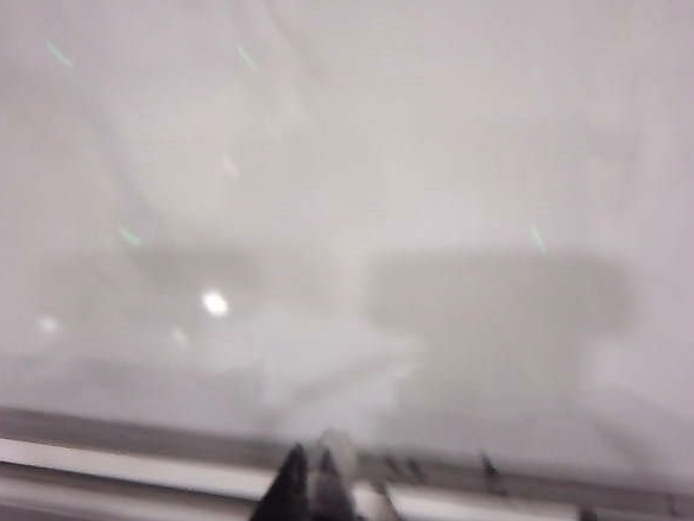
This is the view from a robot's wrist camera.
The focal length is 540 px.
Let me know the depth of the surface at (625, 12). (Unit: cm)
12.6
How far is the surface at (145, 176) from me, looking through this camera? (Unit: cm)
18.1
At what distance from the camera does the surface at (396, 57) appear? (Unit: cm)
14.3
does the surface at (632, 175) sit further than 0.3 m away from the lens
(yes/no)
no
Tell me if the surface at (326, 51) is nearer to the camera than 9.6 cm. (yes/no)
no
